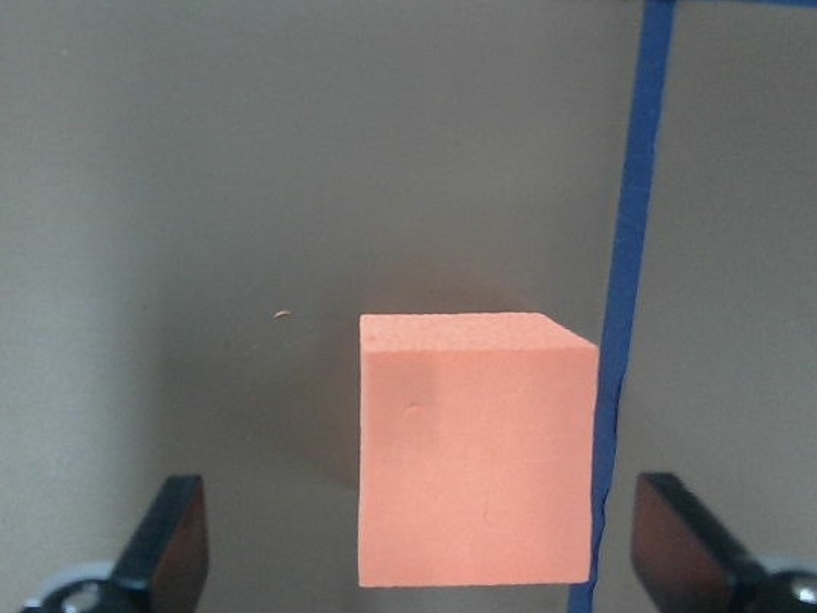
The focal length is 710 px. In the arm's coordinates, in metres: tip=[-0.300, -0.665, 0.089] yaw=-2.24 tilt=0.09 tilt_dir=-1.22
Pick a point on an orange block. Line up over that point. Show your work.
Orange block: pixel (477, 400)
Going straight down, the gripper lands at: (409, 461)
Gap right in the picture ≈ 0.017 m
Gap up in the picture ≈ 0.015 m
Picture right, in the arm's axes = (cos(yaw), sin(yaw)) = (cos(-2.24), sin(-2.24)) = (-0.620, -0.784)
Picture up, in the arm's axes = (-sin(yaw), cos(yaw)) = (0.784, -0.620)
Move = gap right · picture right + gap up · picture up = 0.017 · (-0.620, -0.784) + 0.015 · (0.784, -0.620) = (0.001, -0.023) m
New position = tip + move = (-0.300, -0.665) + (0.001, -0.023) = (-0.299, -0.688) m
Length of the move = √(0.001² + (-0.023)²) = 0.023 m
Lined up before moving (within 0.02 m)? 0.023 ≥ 0.02, so no
